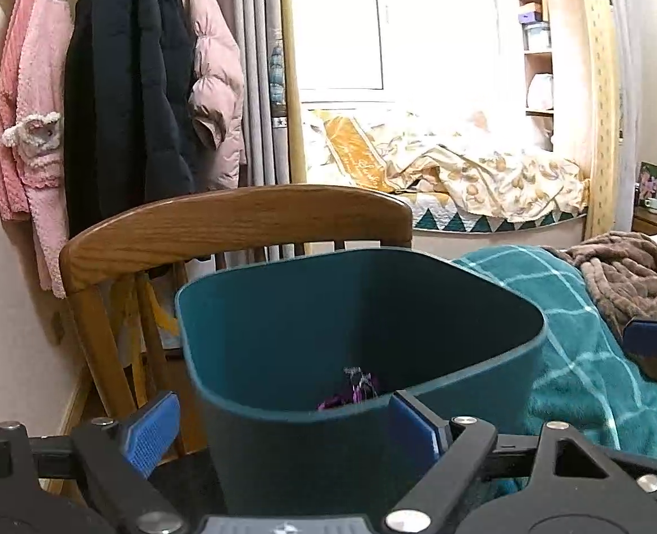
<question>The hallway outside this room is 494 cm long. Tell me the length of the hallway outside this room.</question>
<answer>494 cm</answer>
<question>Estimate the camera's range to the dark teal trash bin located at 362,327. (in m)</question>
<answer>0.41 m</answer>
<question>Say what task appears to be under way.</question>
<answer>It looks like something is being dropped into or picked out of a container, though a single photo can't confirm which.</answer>
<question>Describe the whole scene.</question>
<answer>An open gripper is in front of a dark teal bin with a small purple and silvery item inside, next to a wooden chair. Coats and fluffy pink clothing hang on the left, and a teal checked blanket with a brown blanket lies on the right. In the background, a bright window sits above a bed or window seat with patterned bedding, near some shelves.</answer>
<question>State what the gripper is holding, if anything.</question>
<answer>The gripper's jaws are open and don't appear to be holding anything.</answer>
